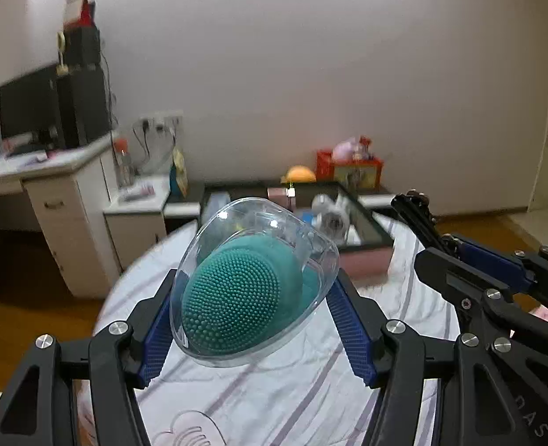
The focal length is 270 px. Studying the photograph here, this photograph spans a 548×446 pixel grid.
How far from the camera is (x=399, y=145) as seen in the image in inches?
60.55

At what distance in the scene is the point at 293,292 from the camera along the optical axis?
0.312ft

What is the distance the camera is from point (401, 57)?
1.258m

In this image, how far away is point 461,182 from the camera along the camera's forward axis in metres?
1.762

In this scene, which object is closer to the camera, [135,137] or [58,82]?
[58,82]

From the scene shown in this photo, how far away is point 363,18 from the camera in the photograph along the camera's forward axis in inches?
44.35

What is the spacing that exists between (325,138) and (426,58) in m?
0.886

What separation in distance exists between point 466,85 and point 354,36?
952mm

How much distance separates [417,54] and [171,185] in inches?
63.93

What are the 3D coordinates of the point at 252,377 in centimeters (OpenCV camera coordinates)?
(-1.8, 15.5, 24.1)

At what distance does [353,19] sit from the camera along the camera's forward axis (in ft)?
3.694

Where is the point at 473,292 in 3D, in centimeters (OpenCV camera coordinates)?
(8.7, 3.2, 9.2)

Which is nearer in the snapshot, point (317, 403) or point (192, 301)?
point (192, 301)

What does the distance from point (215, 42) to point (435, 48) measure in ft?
4.470

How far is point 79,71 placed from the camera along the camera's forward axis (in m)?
0.814

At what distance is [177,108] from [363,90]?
1032 millimetres

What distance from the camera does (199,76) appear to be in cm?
118.5

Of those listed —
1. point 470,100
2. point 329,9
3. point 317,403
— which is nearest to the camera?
point 317,403

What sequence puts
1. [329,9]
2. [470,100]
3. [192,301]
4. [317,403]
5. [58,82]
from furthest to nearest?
[470,100] > [329,9] > [58,82] > [317,403] > [192,301]

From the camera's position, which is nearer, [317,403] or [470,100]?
[317,403]

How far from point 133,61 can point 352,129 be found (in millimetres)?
1267

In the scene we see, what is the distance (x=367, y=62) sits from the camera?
4.132ft

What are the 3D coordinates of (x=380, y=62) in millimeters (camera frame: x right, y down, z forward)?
(628, -896, 1265)
